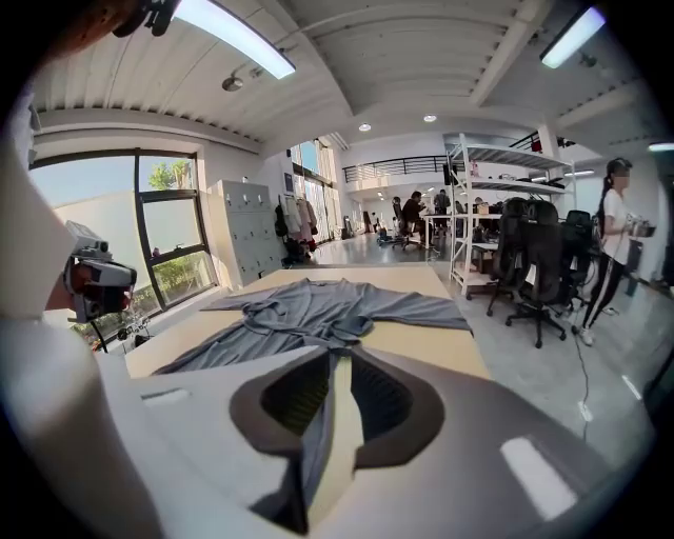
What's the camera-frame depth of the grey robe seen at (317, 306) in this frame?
52.6 centimetres.

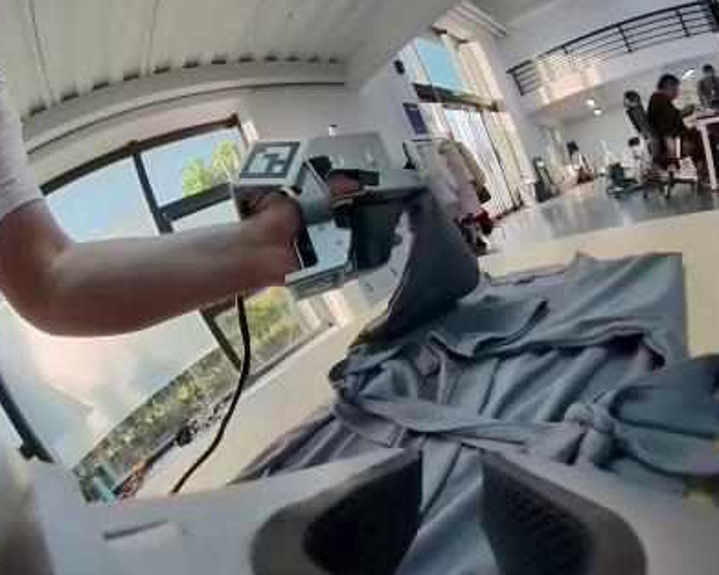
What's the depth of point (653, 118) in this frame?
148.9 centimetres.

